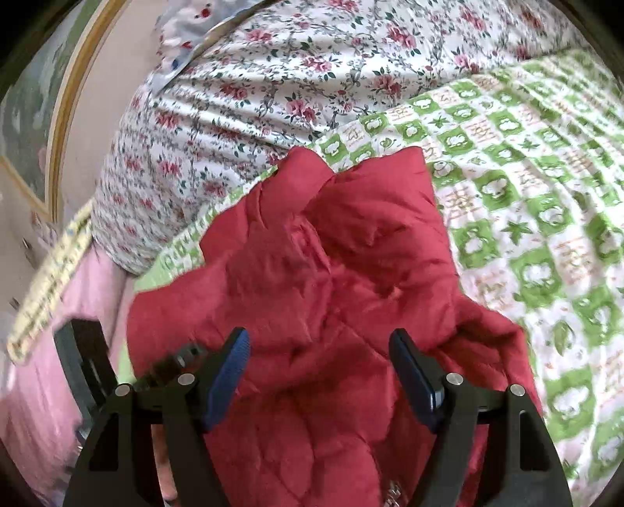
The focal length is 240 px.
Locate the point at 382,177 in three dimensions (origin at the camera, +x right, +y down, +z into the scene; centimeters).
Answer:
(5.0, -6.8, 17.0)

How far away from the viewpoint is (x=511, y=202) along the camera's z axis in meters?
0.149

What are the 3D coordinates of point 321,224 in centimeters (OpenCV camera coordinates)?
(0.4, -3.4, 19.1)

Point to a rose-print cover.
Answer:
(273, 78)

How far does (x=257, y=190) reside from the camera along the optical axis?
33.6cm

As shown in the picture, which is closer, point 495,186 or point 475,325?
point 475,325

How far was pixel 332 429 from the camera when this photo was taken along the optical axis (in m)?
0.134

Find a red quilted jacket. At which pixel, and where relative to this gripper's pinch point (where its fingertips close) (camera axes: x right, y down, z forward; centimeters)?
(332, 273), offset (1.1, -3.1, 5.6)

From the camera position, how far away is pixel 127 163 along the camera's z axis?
361 mm

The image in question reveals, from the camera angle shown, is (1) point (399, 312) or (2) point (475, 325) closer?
(2) point (475, 325)

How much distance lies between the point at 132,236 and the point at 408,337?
71.4cm

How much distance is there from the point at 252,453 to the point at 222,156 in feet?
1.426

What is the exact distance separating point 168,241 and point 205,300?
48.2cm

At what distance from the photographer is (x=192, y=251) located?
514mm

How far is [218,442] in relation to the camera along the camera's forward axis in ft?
0.607

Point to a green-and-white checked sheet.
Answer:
(546,218)

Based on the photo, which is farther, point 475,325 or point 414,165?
point 414,165

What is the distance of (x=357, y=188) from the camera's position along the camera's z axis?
0.171 metres

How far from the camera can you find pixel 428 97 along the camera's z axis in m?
0.254

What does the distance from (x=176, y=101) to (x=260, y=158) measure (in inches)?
7.77
